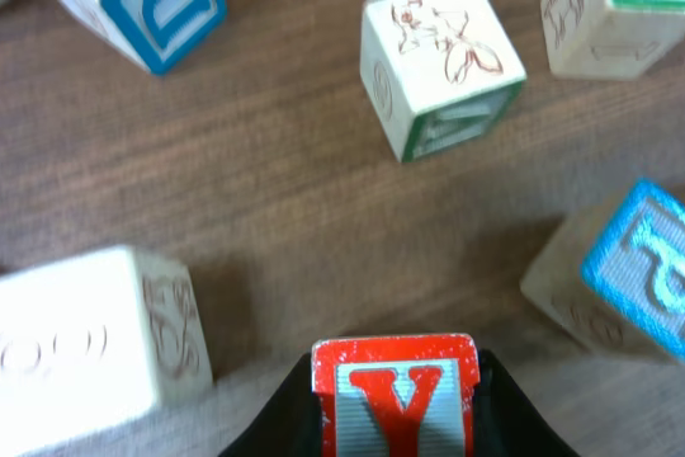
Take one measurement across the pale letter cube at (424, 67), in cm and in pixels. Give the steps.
Real size ≈ 4.1 cm
Opposite edges: (366, 90), (506, 37)
Size in pixels = sqrt((506 - 366)^2 + (90 - 37)^2) = 150 px
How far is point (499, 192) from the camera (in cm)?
12.3
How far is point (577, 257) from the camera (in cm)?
9.0
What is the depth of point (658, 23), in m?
0.111
